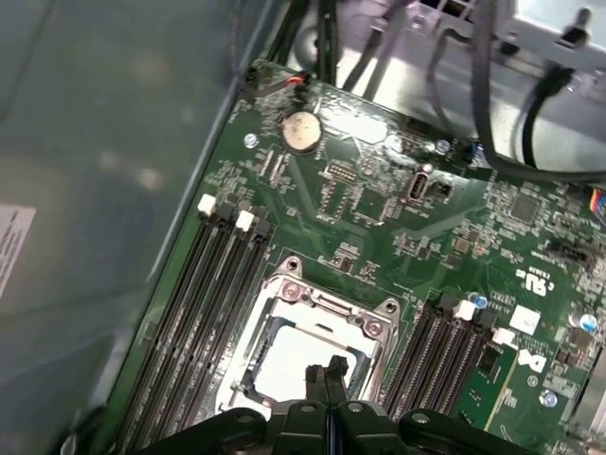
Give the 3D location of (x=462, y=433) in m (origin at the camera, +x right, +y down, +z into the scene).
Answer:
(0.043, 0.054, 0.099)

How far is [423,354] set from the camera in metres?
0.19

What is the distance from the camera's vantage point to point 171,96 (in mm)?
145

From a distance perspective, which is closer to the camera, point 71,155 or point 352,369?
point 71,155

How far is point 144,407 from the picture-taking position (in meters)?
0.20

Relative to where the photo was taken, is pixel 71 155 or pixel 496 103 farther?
pixel 496 103

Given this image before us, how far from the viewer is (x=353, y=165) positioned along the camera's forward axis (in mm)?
201

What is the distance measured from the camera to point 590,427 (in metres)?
0.18

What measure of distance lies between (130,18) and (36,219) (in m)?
0.06

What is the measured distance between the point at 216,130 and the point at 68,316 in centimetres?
11.4

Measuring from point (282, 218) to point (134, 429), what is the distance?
0.457ft

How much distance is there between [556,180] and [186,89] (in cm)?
18.3

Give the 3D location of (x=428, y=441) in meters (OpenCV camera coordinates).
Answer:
(0.035, 0.057, 0.102)

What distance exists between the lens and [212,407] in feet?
0.66

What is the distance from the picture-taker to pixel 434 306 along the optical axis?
18.6cm

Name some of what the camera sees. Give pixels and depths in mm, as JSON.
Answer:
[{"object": "cpu", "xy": [282, 364], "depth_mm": 192}, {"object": "square metal-framed socket", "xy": [327, 303], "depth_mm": 195}]

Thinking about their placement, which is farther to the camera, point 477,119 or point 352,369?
point 352,369

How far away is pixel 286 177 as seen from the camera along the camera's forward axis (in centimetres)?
20.2
